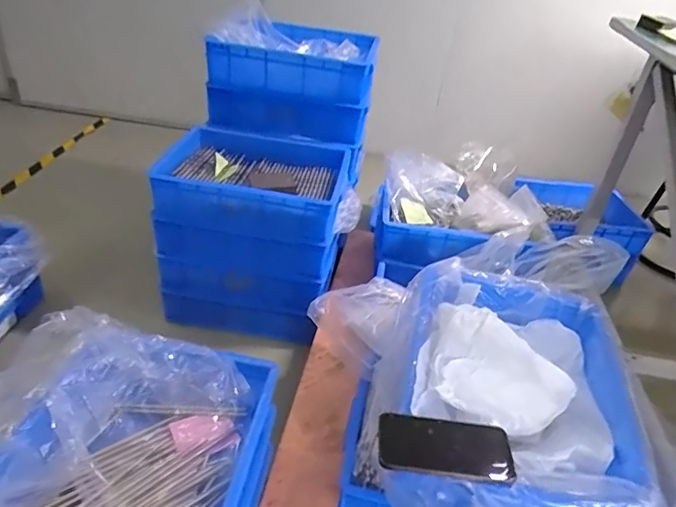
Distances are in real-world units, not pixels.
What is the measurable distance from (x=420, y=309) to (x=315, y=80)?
2.059ft

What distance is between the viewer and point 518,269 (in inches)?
43.86

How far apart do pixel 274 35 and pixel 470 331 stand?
1.01m

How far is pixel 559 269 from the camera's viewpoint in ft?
3.64

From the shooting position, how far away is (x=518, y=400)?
715mm

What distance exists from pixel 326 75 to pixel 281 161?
0.750 ft

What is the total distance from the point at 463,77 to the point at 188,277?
4.417 feet

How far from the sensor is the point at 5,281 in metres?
1.10

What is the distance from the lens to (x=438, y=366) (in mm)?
721

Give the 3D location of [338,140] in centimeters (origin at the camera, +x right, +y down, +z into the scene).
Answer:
(0.2, -28.3, 125.8)

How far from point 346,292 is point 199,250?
364mm

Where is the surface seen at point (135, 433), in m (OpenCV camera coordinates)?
(-0.300, 0.267, 0.743)

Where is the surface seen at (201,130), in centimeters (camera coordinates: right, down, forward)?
(-32.7, -29.6, 120.6)

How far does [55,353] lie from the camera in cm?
78.1

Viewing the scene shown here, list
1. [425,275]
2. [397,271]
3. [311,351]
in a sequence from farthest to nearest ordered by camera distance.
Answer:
[397,271] → [311,351] → [425,275]

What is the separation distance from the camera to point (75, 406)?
0.69 m

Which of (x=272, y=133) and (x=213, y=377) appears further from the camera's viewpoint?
(x=272, y=133)

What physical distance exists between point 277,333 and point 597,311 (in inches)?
27.77

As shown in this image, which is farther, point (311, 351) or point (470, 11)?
point (470, 11)

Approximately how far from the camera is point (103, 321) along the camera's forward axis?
0.77m

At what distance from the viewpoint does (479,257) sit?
110.7 cm

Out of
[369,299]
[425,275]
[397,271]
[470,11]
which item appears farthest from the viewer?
[470,11]
